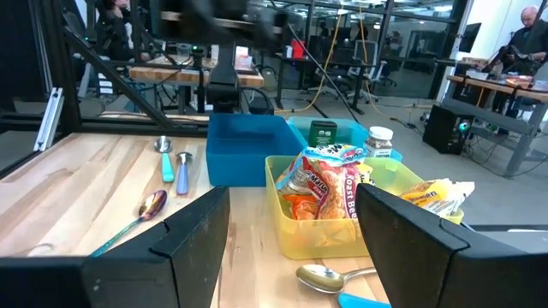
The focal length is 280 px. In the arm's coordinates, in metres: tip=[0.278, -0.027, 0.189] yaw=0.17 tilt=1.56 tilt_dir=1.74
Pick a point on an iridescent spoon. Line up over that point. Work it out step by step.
Iridescent spoon: pixel (152, 204)
Where the gripper would land: below the image
Error right in the image: about -0.180 m
Error up in the image: about 0.261 m
Image right, in the arm's axes = (cos(yaw), sin(yaw)) = (cos(0.17), sin(0.17)) = (0.986, 0.169)
Image up, in the arm's axes = (-sin(yaw), cos(yaw)) = (-0.169, 0.986)
Move = error right * image right + error up * image up = -0.180 * (0.986, 0.169) + 0.261 * (-0.169, 0.986) = (-0.222, 0.227) m
Goal = tip + move = (0.278, -0.027) + (-0.222, 0.227) = (0.056, 0.200) m
Length of the move = sqrt((-0.222)^2 + 0.227^2) = 0.318 m
Already lined up (within 0.02 m)? 0.318 >= 0.02, so no
